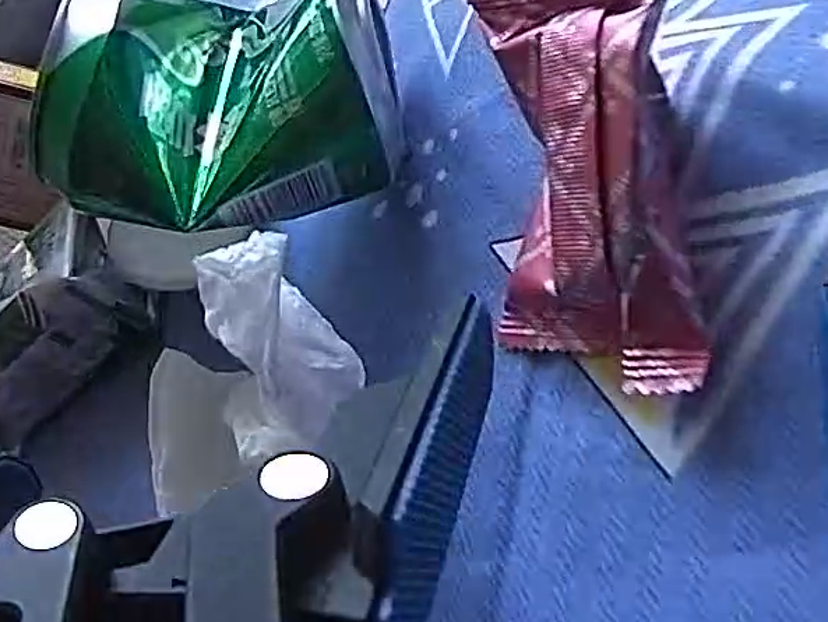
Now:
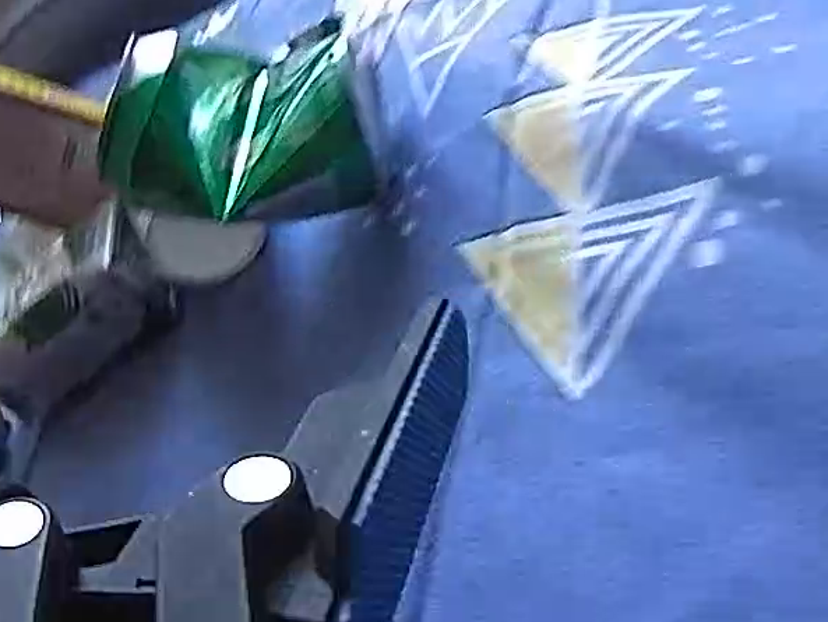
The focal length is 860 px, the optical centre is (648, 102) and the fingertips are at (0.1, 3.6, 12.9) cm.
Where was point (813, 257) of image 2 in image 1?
out of view
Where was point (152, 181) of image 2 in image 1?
[96, 176]
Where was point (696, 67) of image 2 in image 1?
[808, 3]
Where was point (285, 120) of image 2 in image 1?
[266, 87]
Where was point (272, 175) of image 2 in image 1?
[251, 160]
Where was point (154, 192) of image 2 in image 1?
[98, 191]
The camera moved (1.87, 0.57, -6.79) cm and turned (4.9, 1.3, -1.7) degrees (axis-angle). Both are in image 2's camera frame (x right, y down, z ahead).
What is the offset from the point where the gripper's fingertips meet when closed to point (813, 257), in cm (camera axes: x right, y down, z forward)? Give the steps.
Match in image 1: out of view, so can't triangulate
Depth ≈ 20.2 cm
Right of the camera = (x − centre x) × depth / focal length = (813 − 648) × 20.2 / 860 = 3.9 cm
Down from the camera = (y − centre y) × depth / focal length = (257 − 102) × 20.2 / 860 = 3.6 cm
Offset = (right, down, depth) − fingertips = (3.9, 3.6, 20.2) − (0.1, 3.6, 12.9) = (3.8, 0.0, 7.3) cm
If I closed now, would that point be between the fingertips? no
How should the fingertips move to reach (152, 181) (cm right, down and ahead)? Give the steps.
Match in image 1: (96, 176)
Lens distortion: large, but it mostly cancels out here
Corrected for the turn = (96, 176) rotated by (-4.9, -1.3, 1.7) degrees = (59, 235)
Parallax in x = 59 − 152 = -93 px
Pixels from centre = 59 − 648 = -589 px
Depth = (focal length × move right − pixels from centre × move ahead) / parallax = (860 × 1.87 − (-589) × (-6.79)) / (-93) = (1608.2 − 3999.31) / (-93) = -2391.11 / (-93) = 25.7 cm
Right of the camera ≈ -16.9 cm
Down from the camera ≈ 2.7 cm
Offset = (right, down, depth) − fingertips = (-16.9, 2.7, 25.7) − (0.1, 3.6, 12.9) = (-17.0, -0.9, 12.8) cm
If I closed now, would that point be between the fingertips? no
